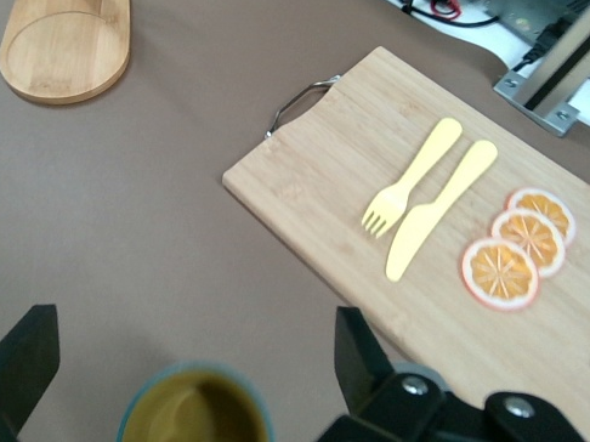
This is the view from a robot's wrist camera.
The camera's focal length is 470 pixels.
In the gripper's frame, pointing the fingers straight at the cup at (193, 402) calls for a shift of 1.0 centimeters to the left and 9.7 centimeters down.
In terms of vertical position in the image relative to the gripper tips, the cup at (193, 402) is further down.
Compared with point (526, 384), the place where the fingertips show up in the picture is higher.
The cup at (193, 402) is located 14.8 centimeters from the end effector's fingertips.
